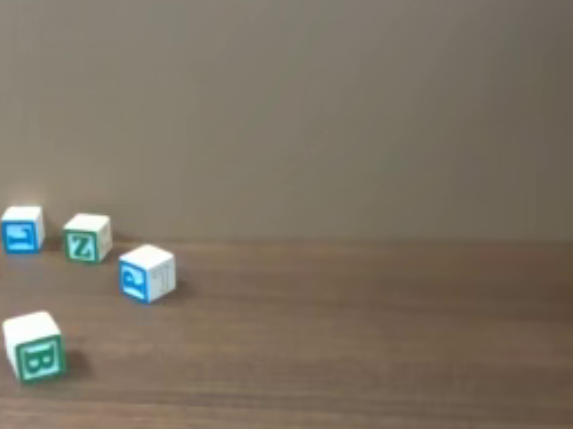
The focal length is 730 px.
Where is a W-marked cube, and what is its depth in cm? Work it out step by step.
Location: (149, 263)
Edge pixels: (147, 245), (147, 302)
Span in the image = 302 - 245 = 57 px
Actual span ≈ 4.1 cm
Depth = focal length × actual span / span in the image = 730 × 4.1 / 57 = 52.5 cm
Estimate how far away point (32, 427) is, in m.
0.408
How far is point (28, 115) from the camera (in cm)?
60.1
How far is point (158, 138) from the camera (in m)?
0.602
